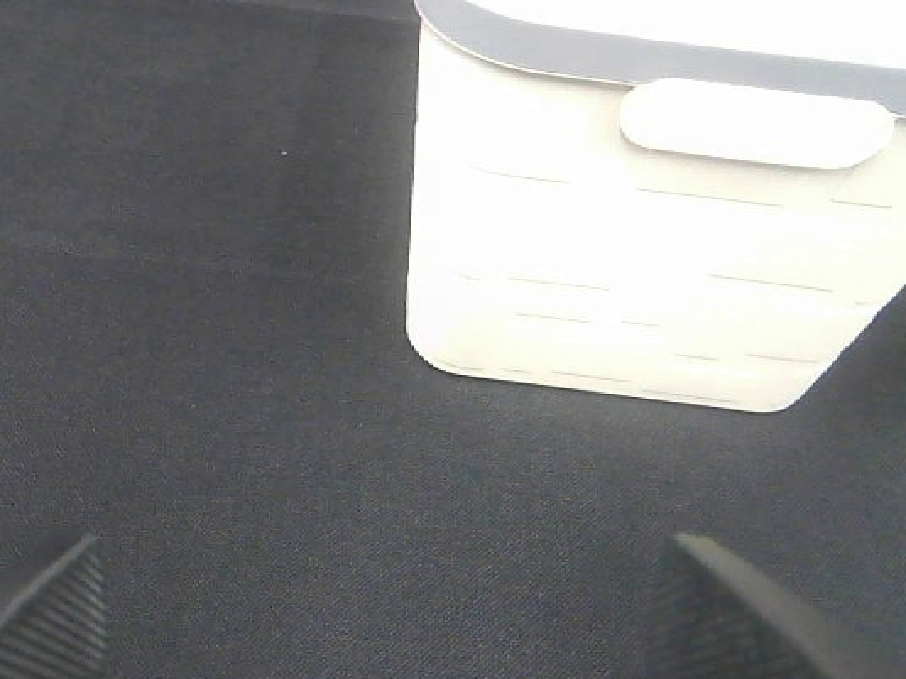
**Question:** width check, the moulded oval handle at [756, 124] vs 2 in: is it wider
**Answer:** no

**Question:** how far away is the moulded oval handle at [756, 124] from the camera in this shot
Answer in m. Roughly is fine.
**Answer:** Maybe 0.29 m.

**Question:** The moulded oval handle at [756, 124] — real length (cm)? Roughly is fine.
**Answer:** around 9 cm

